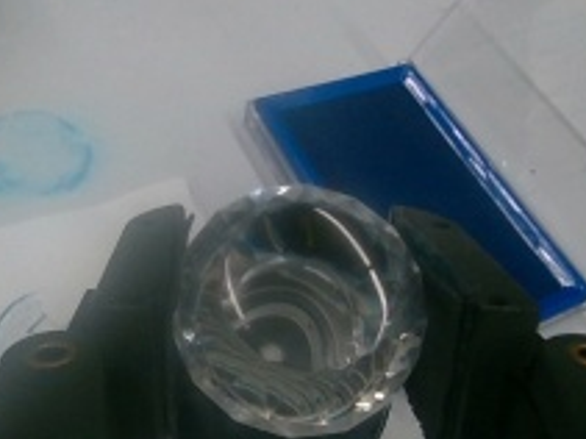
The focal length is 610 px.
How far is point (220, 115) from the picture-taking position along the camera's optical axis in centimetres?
27.5

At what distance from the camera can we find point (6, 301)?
8.05 inches

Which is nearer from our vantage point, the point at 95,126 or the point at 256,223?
the point at 256,223

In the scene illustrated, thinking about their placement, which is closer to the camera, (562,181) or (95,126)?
(95,126)

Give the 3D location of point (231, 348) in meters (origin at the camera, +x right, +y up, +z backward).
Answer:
(-0.009, -0.018, -0.085)

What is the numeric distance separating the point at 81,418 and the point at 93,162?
0.20 m

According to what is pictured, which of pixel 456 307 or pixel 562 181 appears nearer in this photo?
pixel 456 307

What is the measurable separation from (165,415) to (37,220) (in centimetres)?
17.0

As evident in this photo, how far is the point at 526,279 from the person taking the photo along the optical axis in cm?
24.0

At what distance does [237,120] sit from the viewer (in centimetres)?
27.4

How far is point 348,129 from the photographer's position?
0.27 m

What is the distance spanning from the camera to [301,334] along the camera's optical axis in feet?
0.29

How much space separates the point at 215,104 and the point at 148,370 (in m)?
0.22

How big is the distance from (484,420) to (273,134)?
0.617 feet

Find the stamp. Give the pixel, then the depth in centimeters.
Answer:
(295, 309), 8.9 centimeters

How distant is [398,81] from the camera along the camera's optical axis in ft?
0.95

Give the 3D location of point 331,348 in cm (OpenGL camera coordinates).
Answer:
(0.5, -1.9, -8.7)

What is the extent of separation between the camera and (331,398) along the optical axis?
82 mm
